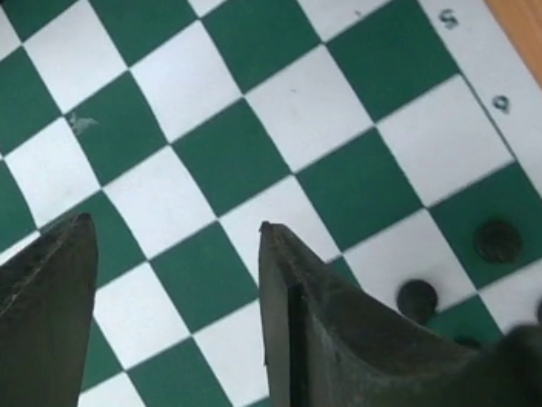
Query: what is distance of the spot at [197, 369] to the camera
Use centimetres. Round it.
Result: about 29 centimetres
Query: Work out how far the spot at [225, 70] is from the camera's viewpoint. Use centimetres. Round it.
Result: about 26 centimetres
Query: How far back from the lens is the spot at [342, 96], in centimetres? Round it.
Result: about 26 centimetres
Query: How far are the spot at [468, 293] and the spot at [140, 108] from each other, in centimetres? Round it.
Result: about 15 centimetres
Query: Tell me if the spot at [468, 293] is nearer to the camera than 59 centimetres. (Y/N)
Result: Y
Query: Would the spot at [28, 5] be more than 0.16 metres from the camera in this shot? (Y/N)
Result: Y
